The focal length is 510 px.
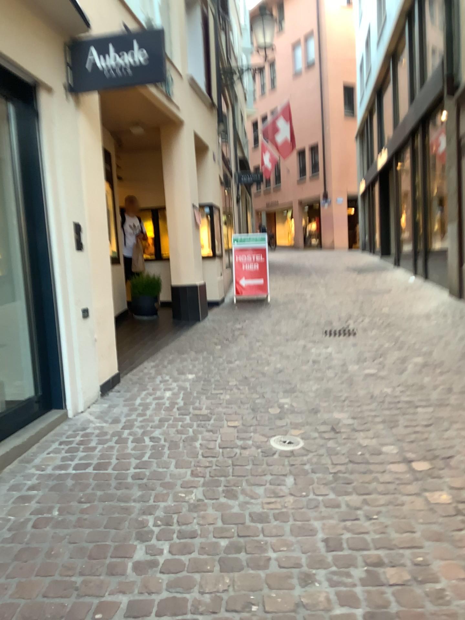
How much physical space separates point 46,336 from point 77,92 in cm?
180

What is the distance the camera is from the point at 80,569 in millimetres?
1979

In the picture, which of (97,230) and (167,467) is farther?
(97,230)

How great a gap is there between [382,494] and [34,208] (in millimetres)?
2844

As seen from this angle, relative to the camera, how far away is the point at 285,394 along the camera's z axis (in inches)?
156

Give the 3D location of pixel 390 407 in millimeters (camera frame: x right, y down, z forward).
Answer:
(1114, 729, 3617)

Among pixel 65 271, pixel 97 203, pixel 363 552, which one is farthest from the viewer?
pixel 97 203

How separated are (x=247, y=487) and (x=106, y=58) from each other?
3028 millimetres

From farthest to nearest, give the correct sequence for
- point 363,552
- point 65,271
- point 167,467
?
point 65,271
point 167,467
point 363,552

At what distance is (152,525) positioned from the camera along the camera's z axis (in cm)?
226

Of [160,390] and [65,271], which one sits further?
[160,390]

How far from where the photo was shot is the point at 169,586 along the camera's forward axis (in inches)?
74.2

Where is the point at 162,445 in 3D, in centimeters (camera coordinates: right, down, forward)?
(-42, 86, 310)

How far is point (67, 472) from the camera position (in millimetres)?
2777

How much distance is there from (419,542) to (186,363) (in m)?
3.04

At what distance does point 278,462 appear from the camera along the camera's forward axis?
9.33 feet

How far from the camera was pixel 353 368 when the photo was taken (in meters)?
4.53

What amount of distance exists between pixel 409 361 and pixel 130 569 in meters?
3.33

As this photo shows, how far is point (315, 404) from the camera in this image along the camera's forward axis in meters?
3.73

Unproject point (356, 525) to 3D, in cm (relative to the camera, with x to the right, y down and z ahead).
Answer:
(54, 97, 224)

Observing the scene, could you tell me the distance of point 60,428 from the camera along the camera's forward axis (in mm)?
3412

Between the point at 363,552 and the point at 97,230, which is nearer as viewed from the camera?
the point at 363,552

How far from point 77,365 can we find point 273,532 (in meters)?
2.08
